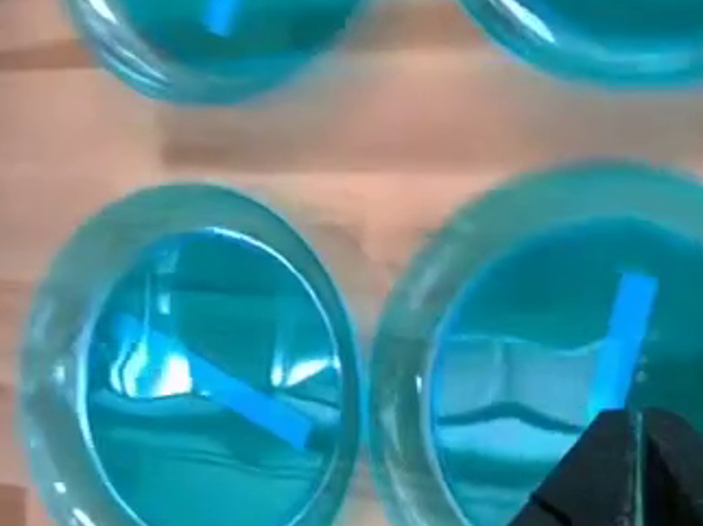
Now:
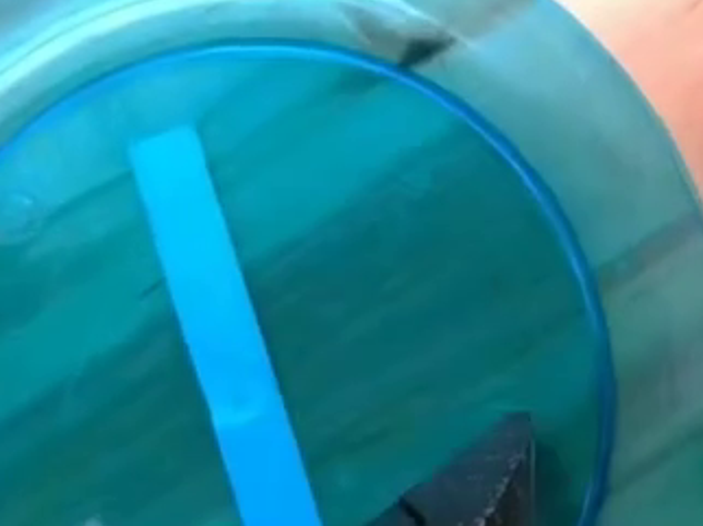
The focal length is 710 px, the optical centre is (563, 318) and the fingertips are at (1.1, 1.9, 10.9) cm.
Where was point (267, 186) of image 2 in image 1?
[668, 333]
